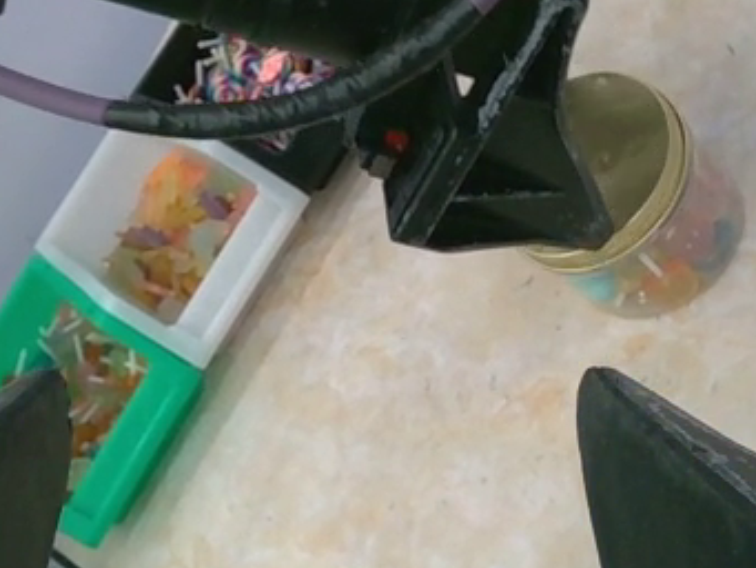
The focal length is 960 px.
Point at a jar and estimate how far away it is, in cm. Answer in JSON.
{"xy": [677, 211], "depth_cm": 36.3}
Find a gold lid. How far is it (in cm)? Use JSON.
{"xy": [619, 114], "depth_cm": 37.8}
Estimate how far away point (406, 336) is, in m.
0.503
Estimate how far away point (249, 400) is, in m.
0.565
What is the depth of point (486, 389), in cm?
45.1
